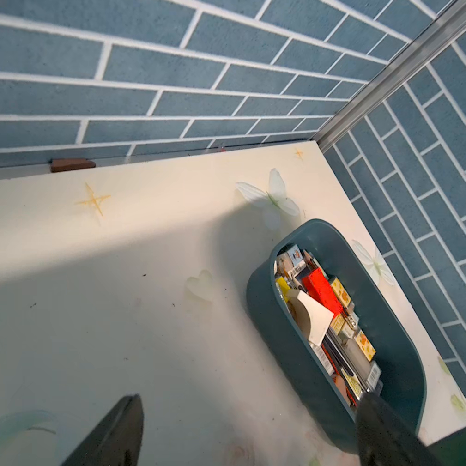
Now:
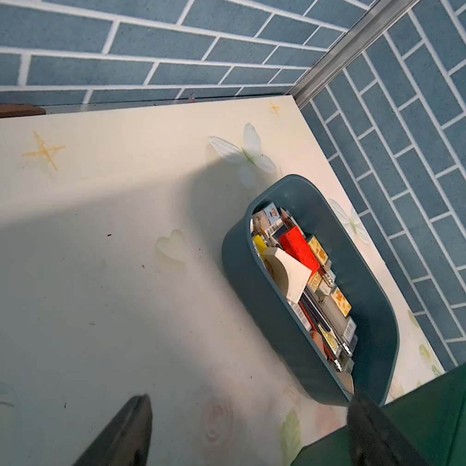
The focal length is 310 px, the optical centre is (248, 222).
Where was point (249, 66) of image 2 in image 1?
[275, 118]
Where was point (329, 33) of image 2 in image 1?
[350, 86]
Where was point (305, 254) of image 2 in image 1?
[327, 296]
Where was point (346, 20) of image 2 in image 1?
[366, 74]
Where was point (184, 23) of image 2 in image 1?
[217, 87]
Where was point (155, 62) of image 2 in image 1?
[191, 119]
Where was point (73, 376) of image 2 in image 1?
[108, 408]
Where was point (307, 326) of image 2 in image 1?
[329, 370]
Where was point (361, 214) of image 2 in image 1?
[386, 255]
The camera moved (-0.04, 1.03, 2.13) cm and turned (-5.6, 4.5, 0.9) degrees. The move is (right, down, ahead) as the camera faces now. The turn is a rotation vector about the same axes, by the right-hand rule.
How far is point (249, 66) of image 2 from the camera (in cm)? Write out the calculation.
Same point in image 1: (275, 118)
Lens distortion: small, but non-square pixels can throw off triangulation
Depth ~ 45.4 cm
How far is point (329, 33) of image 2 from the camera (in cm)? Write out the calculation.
Same point in image 1: (350, 86)
Lens distortion: small, but non-square pixels can throw off triangulation
Depth ~ 49.7 cm
